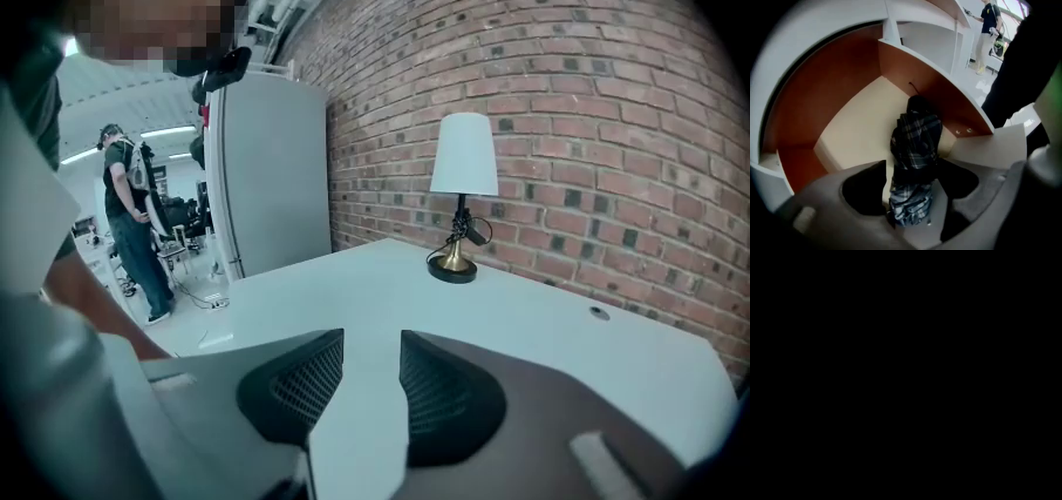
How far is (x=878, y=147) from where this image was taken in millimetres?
152

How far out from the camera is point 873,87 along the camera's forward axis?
17.0 centimetres

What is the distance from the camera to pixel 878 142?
154 mm

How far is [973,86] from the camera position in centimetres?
23.4

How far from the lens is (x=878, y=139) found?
0.15 metres

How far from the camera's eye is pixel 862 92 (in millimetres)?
164

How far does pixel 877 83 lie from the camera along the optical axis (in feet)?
0.57
